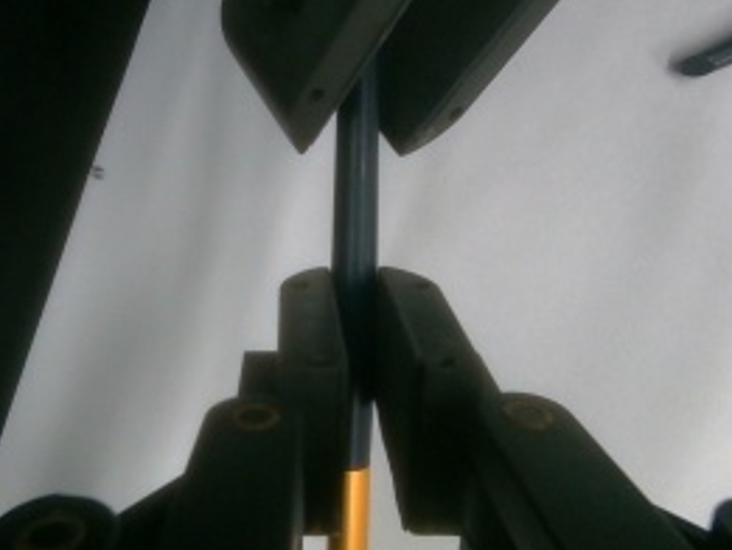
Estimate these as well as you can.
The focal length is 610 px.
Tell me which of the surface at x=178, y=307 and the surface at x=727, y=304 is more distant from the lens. The surface at x=727, y=304 lies farther out.
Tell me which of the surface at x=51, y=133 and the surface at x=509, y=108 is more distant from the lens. The surface at x=509, y=108 lies farther out.
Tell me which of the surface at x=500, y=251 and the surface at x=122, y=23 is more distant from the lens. The surface at x=500, y=251 lies farther out.
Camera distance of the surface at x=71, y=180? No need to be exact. It's 14 cm away.
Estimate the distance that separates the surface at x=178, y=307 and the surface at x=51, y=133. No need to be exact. Looks like 5 cm.
